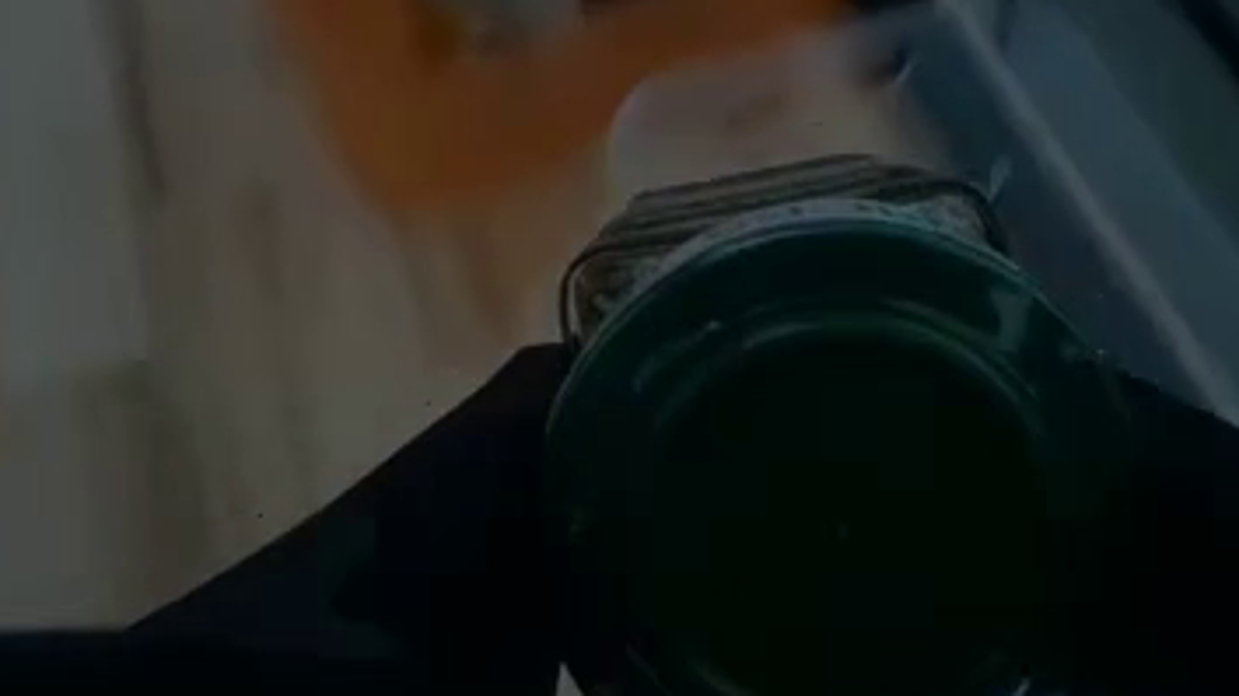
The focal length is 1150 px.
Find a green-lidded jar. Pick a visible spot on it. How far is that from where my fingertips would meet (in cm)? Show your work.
Where the fingertips would meet: at (834, 399), depth ≈ 10.9 cm
Green-lidded jar: at (838, 424), depth ≈ 8.0 cm
Forward = object depth - fingertip depth = 8.0 - 10.9 = -2.9 cm
Right of the fingertips ≈ -0.3 cm
Down from the fingertips ≈ -0.3 cm
Total distance = √(forward² + right² + down²) = √((-2.9)² + (-0.3)² + (-0.3)²) = 2.9 cm
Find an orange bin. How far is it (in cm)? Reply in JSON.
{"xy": [449, 120], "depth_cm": 36.5}
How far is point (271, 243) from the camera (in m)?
0.344
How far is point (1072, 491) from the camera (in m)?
0.080
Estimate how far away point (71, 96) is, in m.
0.363
